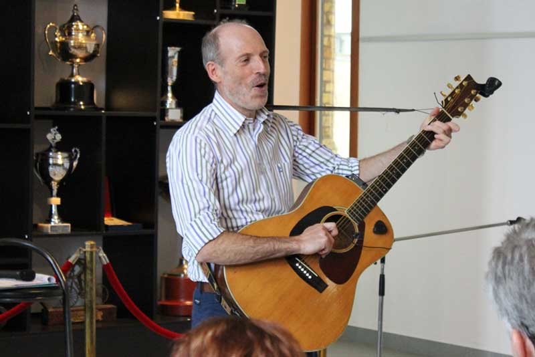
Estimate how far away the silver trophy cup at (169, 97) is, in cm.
724.4
